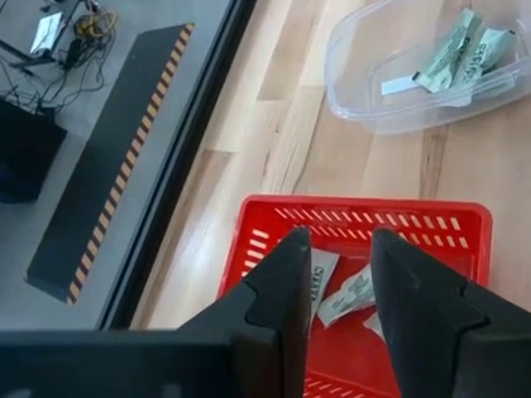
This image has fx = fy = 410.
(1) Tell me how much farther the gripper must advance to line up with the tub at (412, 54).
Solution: Estimated 23.4 centimetres.
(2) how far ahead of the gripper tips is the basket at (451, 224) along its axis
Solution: 9.6 centimetres in the pointing direction.
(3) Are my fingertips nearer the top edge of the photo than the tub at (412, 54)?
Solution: No.
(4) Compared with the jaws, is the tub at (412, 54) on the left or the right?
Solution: That's right.
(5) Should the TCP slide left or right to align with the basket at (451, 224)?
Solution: Right!
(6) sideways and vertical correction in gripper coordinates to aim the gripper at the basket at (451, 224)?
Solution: Move 6.6 centimetres to the right and 4.1 centimetres down.
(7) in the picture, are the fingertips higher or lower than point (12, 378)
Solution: The fingertips are higher in the picture.
